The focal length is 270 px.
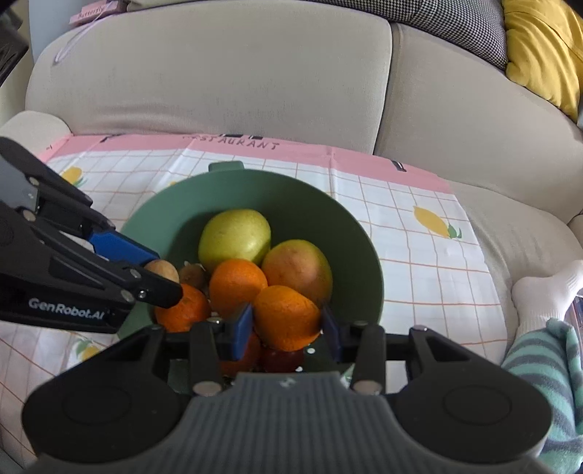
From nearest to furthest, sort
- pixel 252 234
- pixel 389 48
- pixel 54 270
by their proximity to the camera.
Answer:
pixel 54 270, pixel 252 234, pixel 389 48

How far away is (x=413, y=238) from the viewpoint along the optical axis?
0.329 m

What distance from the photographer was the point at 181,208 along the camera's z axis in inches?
9.29

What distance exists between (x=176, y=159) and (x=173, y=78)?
0.218 metres

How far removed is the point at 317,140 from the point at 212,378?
19.93 inches

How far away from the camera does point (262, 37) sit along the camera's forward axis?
1.331ft

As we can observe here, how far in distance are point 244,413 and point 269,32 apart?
0.561m

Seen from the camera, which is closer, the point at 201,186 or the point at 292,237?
the point at 201,186

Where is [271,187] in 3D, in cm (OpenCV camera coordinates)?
(-1.5, -5.4, 25.2)

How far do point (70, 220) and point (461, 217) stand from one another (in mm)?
478

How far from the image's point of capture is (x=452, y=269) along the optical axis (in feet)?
0.994

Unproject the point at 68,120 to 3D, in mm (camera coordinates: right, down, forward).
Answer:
(-577, -328, 485)

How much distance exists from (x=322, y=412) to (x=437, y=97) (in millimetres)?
586

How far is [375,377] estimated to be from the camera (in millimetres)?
62

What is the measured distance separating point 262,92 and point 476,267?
466 mm

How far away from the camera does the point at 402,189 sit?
1.336ft

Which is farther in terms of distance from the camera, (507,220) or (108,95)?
(108,95)

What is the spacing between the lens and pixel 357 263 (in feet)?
0.721

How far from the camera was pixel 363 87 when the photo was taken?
17.45 inches

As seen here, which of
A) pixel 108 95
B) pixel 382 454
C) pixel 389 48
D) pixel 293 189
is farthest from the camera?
pixel 108 95

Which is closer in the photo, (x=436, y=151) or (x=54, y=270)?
(x=54, y=270)

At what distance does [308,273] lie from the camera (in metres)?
0.214

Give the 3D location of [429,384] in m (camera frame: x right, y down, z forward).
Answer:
(0.034, 0.034, 0.054)
